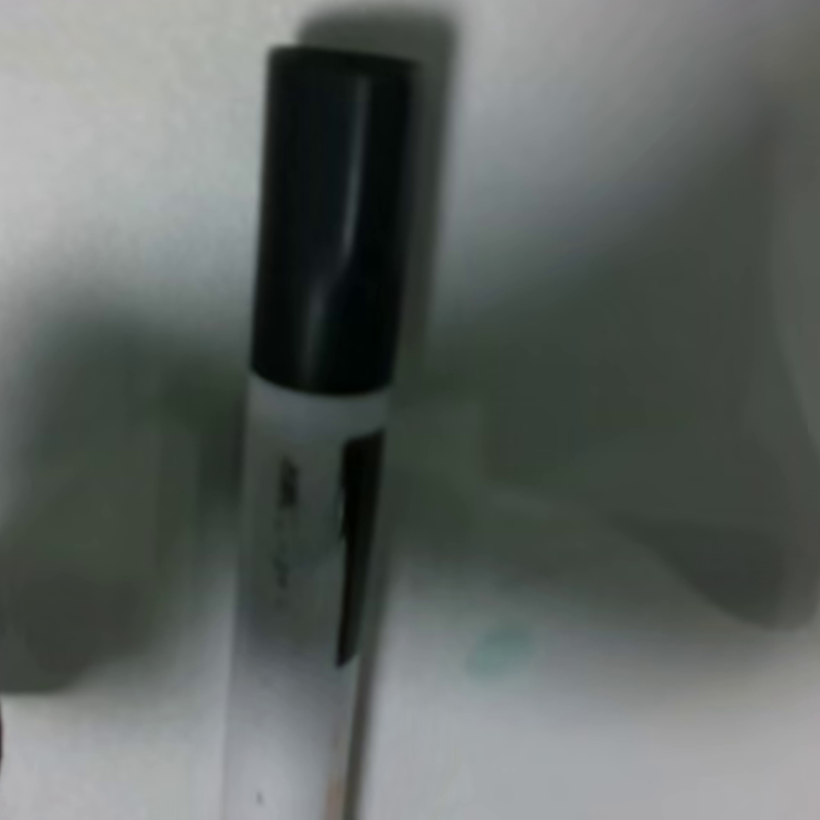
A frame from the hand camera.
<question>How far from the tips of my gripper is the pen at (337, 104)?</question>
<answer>6.7 centimetres.</answer>
